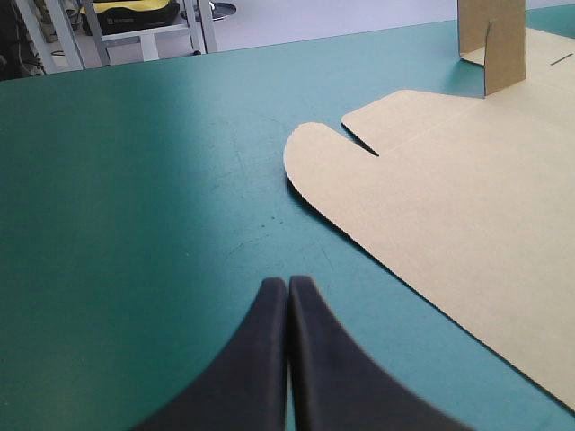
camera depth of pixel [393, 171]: 44 centimetres
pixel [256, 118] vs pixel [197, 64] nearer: pixel [256, 118]
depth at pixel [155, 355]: 30 centimetres
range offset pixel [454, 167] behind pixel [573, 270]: 11 centimetres
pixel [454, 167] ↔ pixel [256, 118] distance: 24 centimetres
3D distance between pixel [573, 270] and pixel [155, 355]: 31 centimetres
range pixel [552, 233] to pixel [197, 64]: 54 centimetres
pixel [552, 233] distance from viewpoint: 36 centimetres
